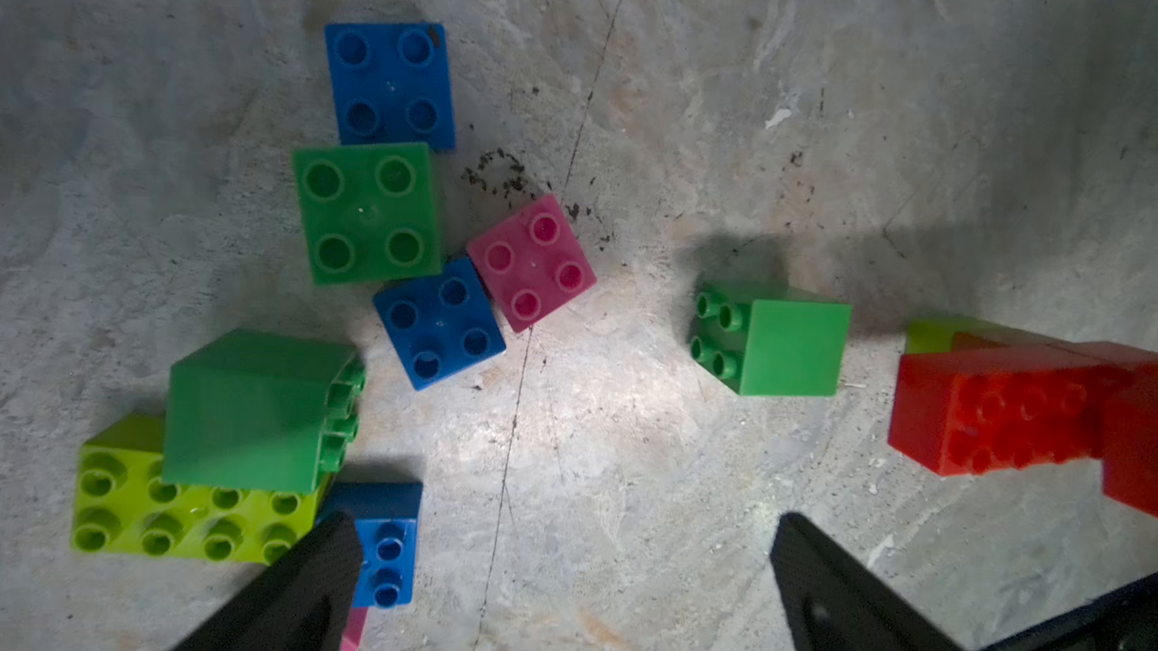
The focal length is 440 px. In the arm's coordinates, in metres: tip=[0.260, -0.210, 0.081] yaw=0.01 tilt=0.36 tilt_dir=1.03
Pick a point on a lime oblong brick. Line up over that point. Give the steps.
Lime oblong brick: pixel (137, 515)
Spot straight below the gripper: (528, 382)
Offset right in the picture ≈ -0.119 m
Offset up in the picture ≈ -0.020 m
Picture right, in the arm's axes = (cos(yaw), sin(yaw)) = (cos(0.01), sin(0.01)) = (1.000, 0.010)
Picture up, in the arm's axes = (-sin(yaw), cos(yaw)) = (-0.010, 1.000)
Move = offset right × picture right + offset up × picture up = -0.119 × (1.000, 0.010) + (-0.020) × (-0.010, 1.000) = (-0.119, -0.021) m
Target = tip + move = (0.260, -0.210) + (-0.119, -0.021) = (0.141, -0.231) m
Distance to move = √((-0.119)² + (-0.021)²) = 0.121 m
Lined up before moving (within 0.02 m)? 0.121 ≥ 0.02, so no
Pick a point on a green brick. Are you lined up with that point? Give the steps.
Green brick: pixel (367, 189)
Spot straight below the gripper: (528, 382)
Offset right in the picture ≈ -0.043 m
Offset up in the picture ≈ 0.068 m
Picture right, in the arm's axes = (cos(yaw), sin(yaw)) = (cos(0.01), sin(0.01)) = (1.000, 0.010)
Picture up, in the arm's axes = (-sin(yaw), cos(yaw)) = (-0.010, 1.000)
Move = offset right × picture right + offset up × picture up = -0.043 × (1.000, 0.010) + 0.068 × (-0.010, 1.000) = (-0.044, 0.068) m
Target = tip + move = (0.260, -0.210) + (-0.044, 0.068) = (0.216, -0.142) m
Distance to move = √((-0.044)² + 0.068²) = 0.081 m
Lined up (within 0.02 m)? 0.081 ≥ 0.02, so no
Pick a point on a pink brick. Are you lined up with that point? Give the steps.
Pink brick: pixel (528, 257)
Spot straight below the gripper: (528, 382)
Offset right in the picture ≈ -0.002 m
Offset up in the picture ≈ 0.048 m
Picture right, in the arm's axes = (cos(yaw), sin(yaw)) = (cos(0.01), sin(0.01)) = (1.000, 0.010)
Picture up, in the arm's axes = (-sin(yaw), cos(yaw)) = (-0.010, 1.000)
Move = offset right × picture right + offset up × picture up = -0.002 × (1.000, 0.010) + 0.048 × (-0.010, 1.000) = (-0.002, 0.048) m
Target = tip + move = (0.260, -0.210) + (-0.002, 0.048) = (0.258, -0.162) m
Distance to move = √((-0.002)² + 0.048²) = 0.048 m
Lined up (within 0.02 m)? 0.048 ≥ 0.02, so no
